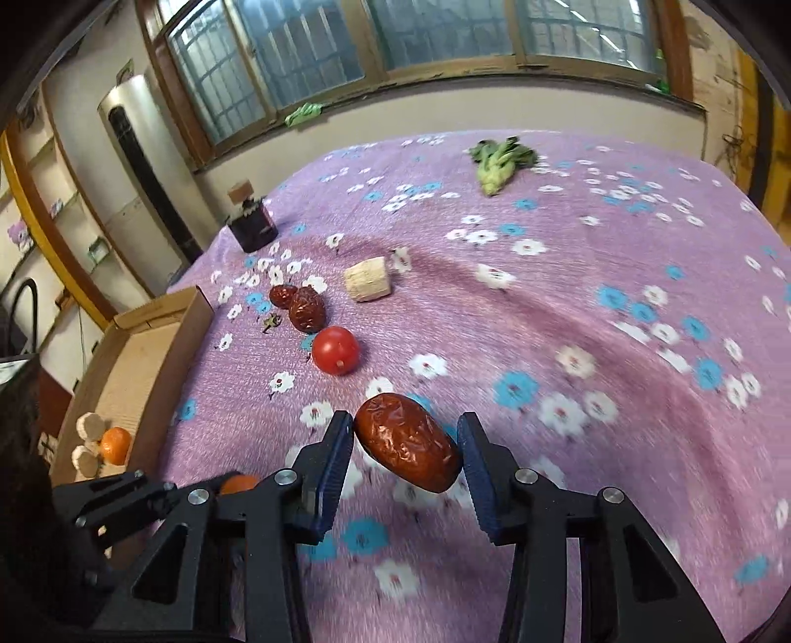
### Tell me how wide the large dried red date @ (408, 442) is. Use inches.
1.0 inches

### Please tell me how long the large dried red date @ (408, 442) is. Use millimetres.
47 millimetres

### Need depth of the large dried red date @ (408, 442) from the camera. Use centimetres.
10.5 centimetres

